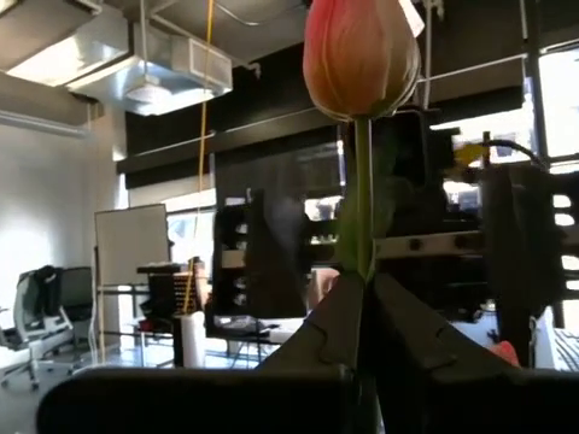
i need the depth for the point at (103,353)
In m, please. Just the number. 4.443
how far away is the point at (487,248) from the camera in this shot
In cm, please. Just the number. 15.7
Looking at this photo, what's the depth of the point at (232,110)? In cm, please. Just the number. 402.4
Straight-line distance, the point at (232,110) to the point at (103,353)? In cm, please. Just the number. 297.4
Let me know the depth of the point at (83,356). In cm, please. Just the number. 438.9
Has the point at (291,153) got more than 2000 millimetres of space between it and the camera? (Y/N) Y
